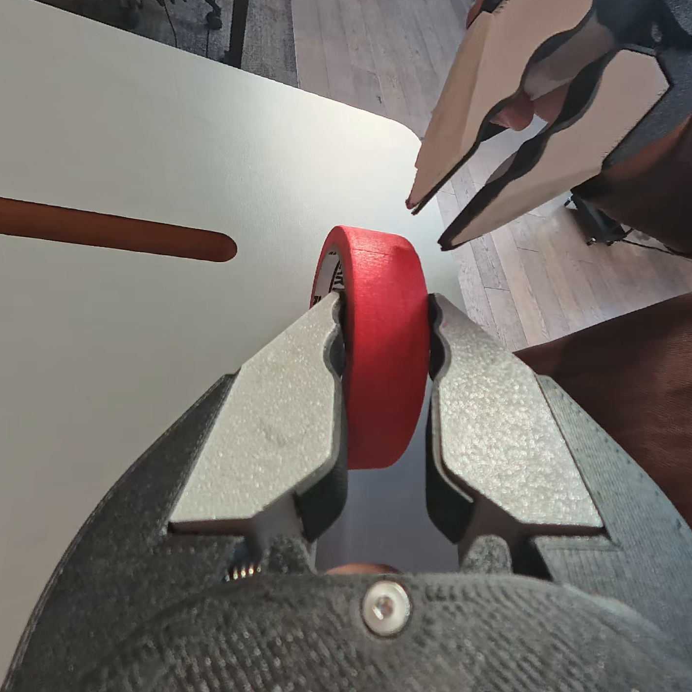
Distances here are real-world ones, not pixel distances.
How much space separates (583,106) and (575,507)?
138 mm

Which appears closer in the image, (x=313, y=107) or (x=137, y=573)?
(x=137, y=573)

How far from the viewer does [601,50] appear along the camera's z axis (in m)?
0.146

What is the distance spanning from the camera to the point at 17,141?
0.214 m

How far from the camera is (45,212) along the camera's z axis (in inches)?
8.04

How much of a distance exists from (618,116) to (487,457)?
0.456 feet

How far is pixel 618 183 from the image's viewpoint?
26.0 cm

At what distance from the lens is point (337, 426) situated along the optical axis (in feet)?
0.268

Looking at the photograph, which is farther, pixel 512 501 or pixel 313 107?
pixel 313 107

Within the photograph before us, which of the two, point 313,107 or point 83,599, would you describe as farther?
point 313,107

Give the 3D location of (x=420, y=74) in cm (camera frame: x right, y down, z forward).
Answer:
(51.7, -180.4, 251.5)

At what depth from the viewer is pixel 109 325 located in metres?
0.189

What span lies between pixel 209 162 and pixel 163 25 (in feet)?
7.261

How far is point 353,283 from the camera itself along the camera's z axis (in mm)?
123

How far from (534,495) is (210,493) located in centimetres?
5.6

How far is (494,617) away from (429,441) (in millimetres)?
34

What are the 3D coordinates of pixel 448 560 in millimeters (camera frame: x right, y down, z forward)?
(52, 104, 190)

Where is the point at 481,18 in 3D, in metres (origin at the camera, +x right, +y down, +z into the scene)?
(0.045, -0.106, 0.119)

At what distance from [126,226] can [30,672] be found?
204 mm

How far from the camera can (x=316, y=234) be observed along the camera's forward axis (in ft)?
0.831

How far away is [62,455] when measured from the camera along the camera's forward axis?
0.536 ft
